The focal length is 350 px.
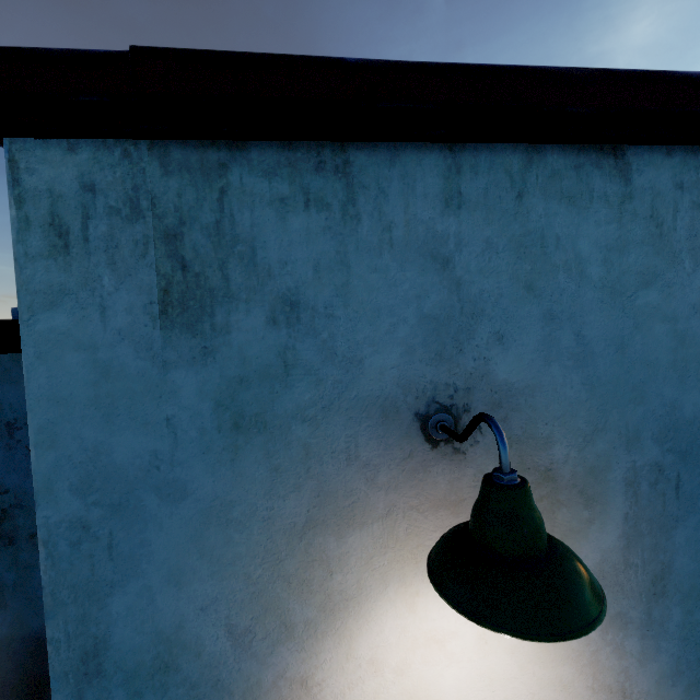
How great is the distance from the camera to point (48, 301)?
1.32 metres

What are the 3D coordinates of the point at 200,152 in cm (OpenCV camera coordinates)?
(-58, -77, 136)

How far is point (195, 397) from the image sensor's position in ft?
4.58

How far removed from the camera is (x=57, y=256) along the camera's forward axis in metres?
1.32

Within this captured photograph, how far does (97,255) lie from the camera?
1.34m

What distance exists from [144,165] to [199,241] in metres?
0.34

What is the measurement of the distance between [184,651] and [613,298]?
2.37 meters

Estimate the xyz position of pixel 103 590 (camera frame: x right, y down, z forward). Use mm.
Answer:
(-975, 949, 1384)

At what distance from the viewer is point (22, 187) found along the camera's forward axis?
51.2 inches

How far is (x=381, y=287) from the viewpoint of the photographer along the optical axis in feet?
4.79

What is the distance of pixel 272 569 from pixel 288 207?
4.88ft

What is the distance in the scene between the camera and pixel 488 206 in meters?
1.50

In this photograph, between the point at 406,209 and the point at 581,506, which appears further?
the point at 581,506

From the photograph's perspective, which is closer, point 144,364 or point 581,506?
point 144,364

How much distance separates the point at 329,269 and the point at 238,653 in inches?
64.3

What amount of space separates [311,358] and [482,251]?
2.84 feet

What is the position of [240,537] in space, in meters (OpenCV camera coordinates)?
(-0.45, 0.77, 1.43)

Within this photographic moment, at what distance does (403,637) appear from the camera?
153cm

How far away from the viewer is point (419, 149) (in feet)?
4.78

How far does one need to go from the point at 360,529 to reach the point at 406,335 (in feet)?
2.79
